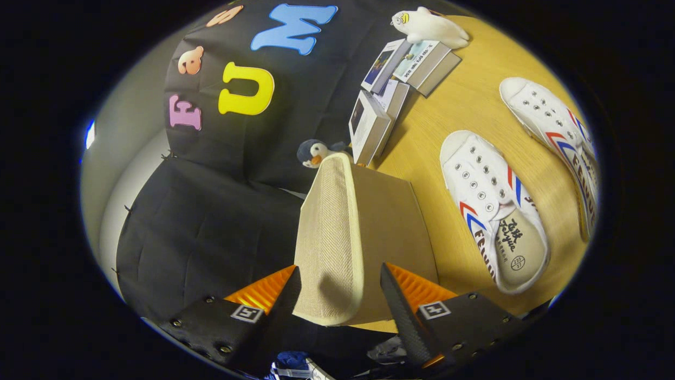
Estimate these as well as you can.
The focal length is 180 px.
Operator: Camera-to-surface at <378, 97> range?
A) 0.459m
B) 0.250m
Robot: A)
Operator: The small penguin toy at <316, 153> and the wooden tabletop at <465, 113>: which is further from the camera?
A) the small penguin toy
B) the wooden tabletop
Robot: A)
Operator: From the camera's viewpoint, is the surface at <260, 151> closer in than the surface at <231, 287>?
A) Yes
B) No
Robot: B)
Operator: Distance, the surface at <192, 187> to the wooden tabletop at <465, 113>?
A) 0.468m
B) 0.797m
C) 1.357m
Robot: C)
